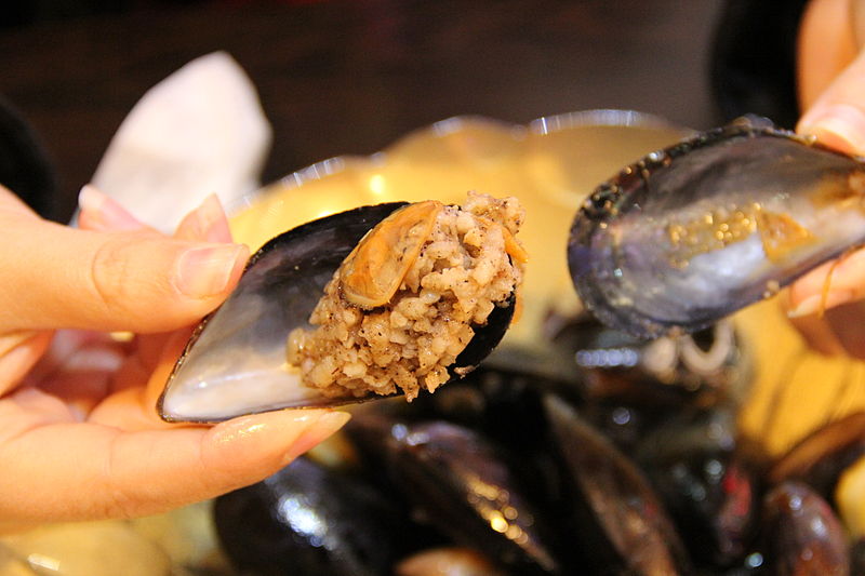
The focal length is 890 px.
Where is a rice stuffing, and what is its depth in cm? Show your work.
Location: (415, 307)
Opposite edges: (316, 387), (523, 216)
Apparent size = √((523 - 316)² + (387 - 216)²) = 268 px
True size ≈ 4.6 cm
Distance from the camera = focal length · true size / apparent size = 890 · 4.6 / 268 = 15.3 cm
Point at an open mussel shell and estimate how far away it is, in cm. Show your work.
Location: (267, 322)
Opposite edges: (157, 406), (403, 202)
Apparent size = √((403 - 157)² + (406 - 202)²) = 320 px
True size ≈ 6.0 cm
Distance from the camera = focal length · true size / apparent size = 890 · 6.0 / 320 = 16.7 cm
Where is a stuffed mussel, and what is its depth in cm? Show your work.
Location: (362, 310)
Opposite edges: (161, 398), (518, 242)
Apparent size = √((518 - 161)² + (398 - 242)²) = 390 px
True size ≈ 6.8 cm
Distance from the camera = focal length · true size / apparent size = 890 · 6.8 / 390 = 15.5 cm
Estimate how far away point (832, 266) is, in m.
0.194
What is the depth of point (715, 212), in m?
0.200
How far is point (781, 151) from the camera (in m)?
0.192
